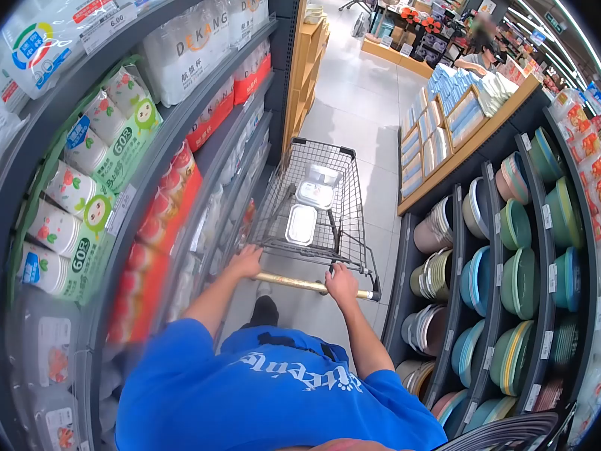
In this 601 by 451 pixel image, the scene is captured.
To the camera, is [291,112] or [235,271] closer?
[235,271]

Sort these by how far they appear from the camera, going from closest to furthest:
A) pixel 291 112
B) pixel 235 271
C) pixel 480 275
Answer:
pixel 235 271, pixel 480 275, pixel 291 112

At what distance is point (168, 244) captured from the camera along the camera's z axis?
23.04 inches

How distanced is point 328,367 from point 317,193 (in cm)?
104.9

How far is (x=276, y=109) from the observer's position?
4.138 ft

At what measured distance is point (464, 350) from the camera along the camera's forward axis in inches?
31.71

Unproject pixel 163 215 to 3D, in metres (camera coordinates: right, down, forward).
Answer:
(-0.357, -0.030, 0.530)

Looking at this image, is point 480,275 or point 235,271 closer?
point 235,271

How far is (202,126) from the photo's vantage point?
69.6cm

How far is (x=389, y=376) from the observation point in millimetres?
392

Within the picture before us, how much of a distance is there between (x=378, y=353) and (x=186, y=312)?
17.95 inches

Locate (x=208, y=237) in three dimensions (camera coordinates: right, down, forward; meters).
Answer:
(-0.384, 0.048, 0.911)

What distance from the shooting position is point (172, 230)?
0.589m

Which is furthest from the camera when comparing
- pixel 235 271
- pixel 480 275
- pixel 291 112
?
pixel 291 112

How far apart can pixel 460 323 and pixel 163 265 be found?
1.496m

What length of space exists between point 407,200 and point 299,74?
136.3 cm

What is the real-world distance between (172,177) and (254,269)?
1.155 feet

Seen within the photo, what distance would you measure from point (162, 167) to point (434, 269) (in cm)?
151.1

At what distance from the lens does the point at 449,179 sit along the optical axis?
1344 mm

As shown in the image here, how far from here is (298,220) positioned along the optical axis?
1.272 m

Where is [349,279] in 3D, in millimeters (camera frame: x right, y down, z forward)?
(156, 168, 706)

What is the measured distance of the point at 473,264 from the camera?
0.950 metres
